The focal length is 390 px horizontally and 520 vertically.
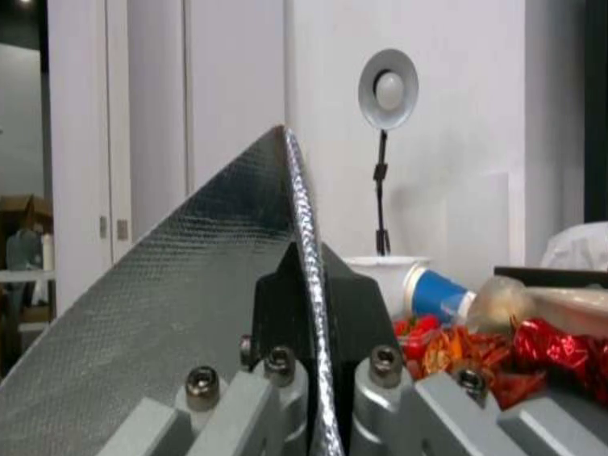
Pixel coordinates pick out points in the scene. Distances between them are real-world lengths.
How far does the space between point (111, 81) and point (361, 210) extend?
2.647 feet

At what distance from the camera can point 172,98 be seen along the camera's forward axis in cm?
135.7

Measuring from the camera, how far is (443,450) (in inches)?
3.02

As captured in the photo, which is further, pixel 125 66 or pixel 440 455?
pixel 125 66

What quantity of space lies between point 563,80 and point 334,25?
2.314 feet

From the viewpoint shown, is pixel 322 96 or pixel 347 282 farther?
pixel 322 96

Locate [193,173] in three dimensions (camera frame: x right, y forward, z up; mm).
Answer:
(-390, 1348, 141)

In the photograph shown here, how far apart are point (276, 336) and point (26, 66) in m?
5.855

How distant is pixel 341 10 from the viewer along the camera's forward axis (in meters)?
1.364

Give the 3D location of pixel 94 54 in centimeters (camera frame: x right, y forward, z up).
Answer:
(-59.8, 108.6, 37.0)

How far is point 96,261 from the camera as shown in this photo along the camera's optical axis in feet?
3.406

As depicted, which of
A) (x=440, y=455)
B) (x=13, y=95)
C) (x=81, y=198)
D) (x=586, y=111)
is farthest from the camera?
(x=13, y=95)

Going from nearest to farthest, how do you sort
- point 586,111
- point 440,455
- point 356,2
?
point 440,455, point 586,111, point 356,2

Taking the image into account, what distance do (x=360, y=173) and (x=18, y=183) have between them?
467.8cm

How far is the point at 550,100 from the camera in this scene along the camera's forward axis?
3.116ft

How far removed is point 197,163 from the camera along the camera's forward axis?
4.428ft

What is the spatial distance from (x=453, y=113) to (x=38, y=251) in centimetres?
231.5

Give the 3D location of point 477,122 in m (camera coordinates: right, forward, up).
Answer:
(0.413, 0.978, 0.188)

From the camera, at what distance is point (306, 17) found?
1.515m

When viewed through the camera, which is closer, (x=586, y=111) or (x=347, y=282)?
(x=347, y=282)

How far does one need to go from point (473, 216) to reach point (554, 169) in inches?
7.96

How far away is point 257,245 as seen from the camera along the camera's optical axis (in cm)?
17.4

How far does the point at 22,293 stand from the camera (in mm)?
3056
